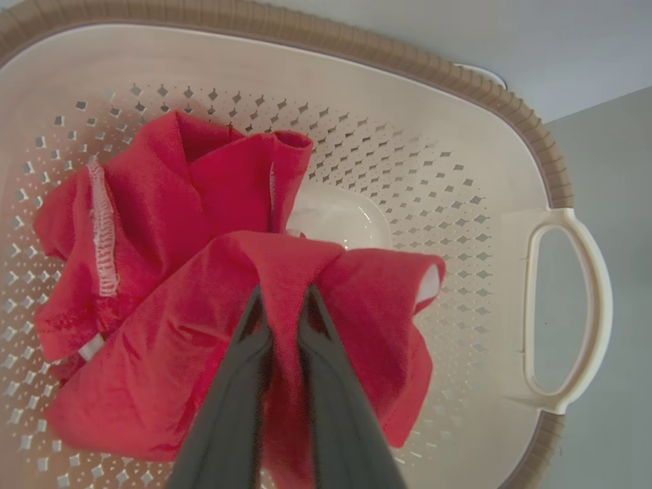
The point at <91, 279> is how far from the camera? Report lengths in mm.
About 133 millimetres from the camera.

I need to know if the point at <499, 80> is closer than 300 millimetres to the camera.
yes

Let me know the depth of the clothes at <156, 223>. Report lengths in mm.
I'd say 147 millimetres.

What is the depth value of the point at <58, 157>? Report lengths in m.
The camera is 0.154 metres from the point at <58, 157>.

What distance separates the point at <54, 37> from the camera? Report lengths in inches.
The point at <54, 37> sits about 5.0 inches away.

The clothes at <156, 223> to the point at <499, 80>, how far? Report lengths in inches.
Roughly 7.8 inches in a straight line.

